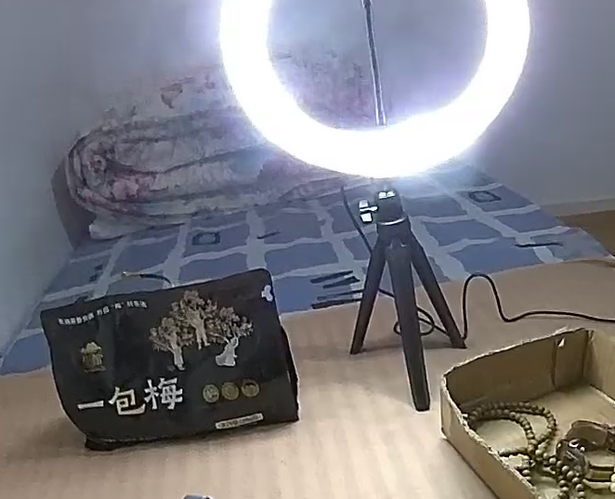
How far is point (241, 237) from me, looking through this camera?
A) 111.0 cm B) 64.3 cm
A
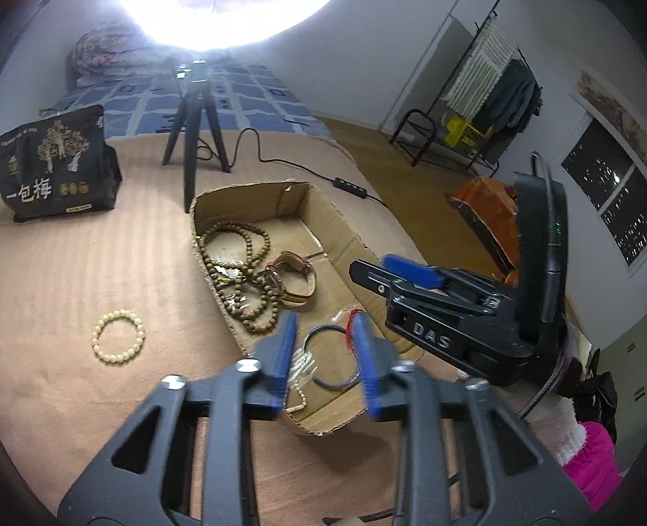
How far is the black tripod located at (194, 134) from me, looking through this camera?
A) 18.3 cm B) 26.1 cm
B
